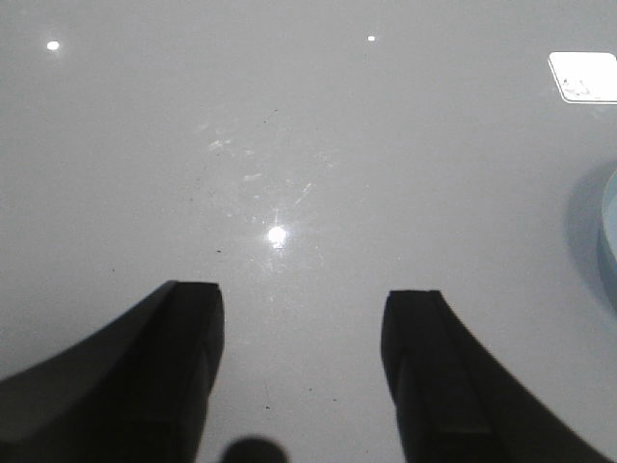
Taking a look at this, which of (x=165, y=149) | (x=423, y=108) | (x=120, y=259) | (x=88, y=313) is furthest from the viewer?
(x=423, y=108)

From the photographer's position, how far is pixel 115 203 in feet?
1.196

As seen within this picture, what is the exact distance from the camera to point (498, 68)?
45.0cm

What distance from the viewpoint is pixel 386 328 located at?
109 millimetres

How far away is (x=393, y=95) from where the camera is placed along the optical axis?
43.1 cm

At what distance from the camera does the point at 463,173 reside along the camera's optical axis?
1.248 ft

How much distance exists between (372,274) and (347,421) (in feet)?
0.318

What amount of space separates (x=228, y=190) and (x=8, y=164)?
0.183 metres

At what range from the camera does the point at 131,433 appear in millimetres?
74

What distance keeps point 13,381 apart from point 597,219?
0.385 meters

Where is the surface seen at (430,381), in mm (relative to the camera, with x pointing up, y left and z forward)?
(-30, -21, 83)

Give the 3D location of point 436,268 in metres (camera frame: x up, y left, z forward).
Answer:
(-0.041, -0.089, 0.333)

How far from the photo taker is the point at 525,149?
394mm

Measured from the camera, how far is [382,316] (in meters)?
0.304

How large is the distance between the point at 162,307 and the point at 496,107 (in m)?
0.393

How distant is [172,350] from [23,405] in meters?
0.026

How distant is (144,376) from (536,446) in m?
0.063

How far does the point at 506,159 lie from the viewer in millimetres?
388

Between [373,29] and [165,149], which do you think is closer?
[165,149]

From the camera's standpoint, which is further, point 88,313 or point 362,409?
point 88,313

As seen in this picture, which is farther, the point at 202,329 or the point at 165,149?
the point at 165,149

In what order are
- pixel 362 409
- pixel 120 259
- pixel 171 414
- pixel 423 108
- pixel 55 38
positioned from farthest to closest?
pixel 55 38 → pixel 423 108 → pixel 120 259 → pixel 362 409 → pixel 171 414

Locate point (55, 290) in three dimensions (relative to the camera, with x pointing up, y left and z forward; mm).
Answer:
(-55, 173, 324)
